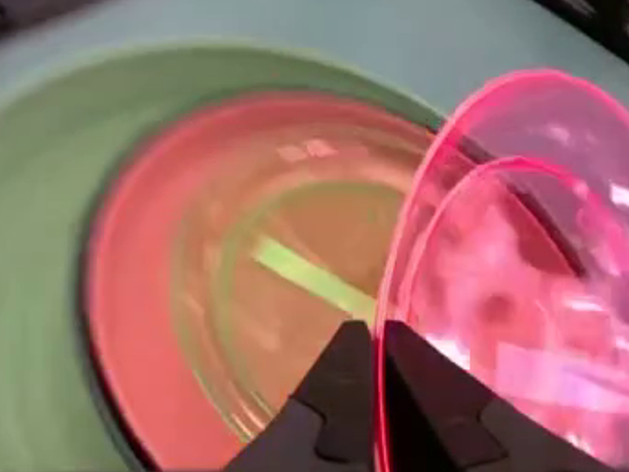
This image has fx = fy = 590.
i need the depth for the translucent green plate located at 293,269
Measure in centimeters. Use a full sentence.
The distance from the camera to the translucent green plate located at 293,269 is 21.8 cm.

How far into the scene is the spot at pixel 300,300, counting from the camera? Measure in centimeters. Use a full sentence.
Along the camera's viewing axis, the spot at pixel 300,300 is 21.1 cm out.

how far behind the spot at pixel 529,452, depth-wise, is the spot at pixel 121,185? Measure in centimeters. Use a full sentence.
The spot at pixel 121,185 is more remote from the camera than the spot at pixel 529,452 by 13.9 cm.

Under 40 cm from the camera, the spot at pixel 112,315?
yes

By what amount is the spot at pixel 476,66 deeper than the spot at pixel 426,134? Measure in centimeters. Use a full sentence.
With the spot at pixel 426,134 set to zero depth, the spot at pixel 476,66 sits at 12.8 cm.

